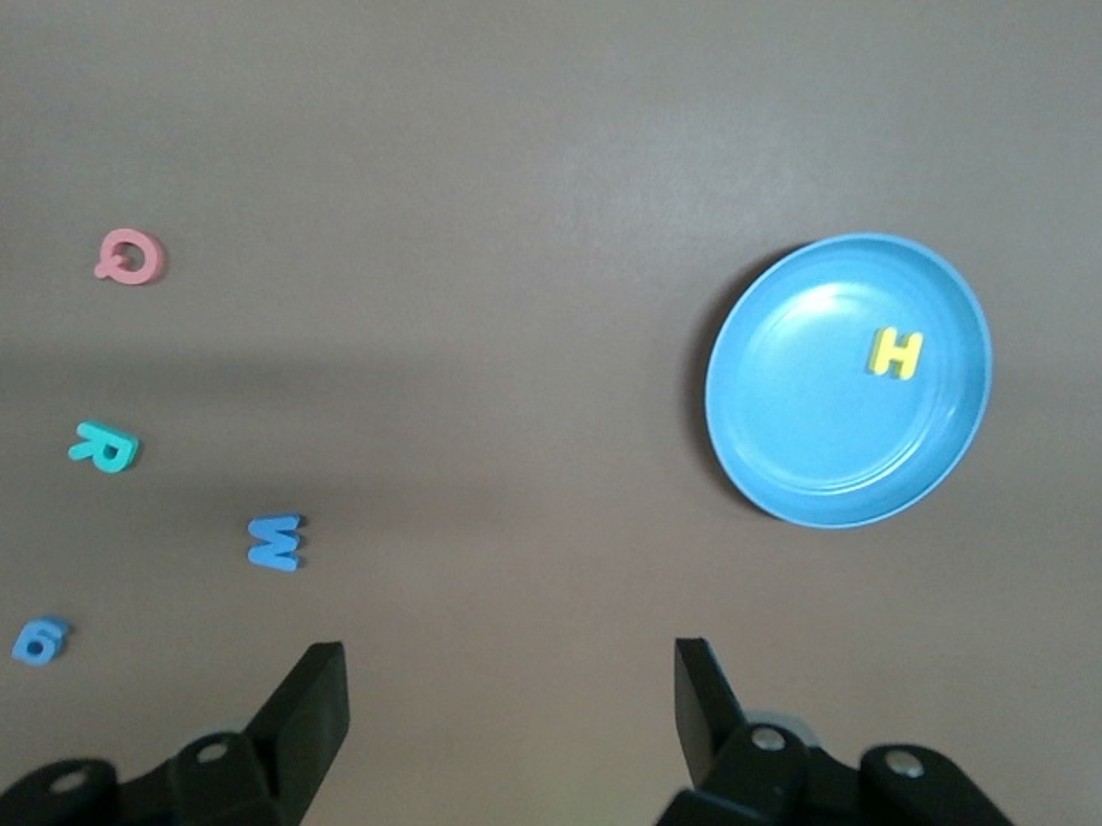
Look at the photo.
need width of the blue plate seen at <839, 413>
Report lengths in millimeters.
197
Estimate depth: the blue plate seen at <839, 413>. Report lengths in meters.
0.461
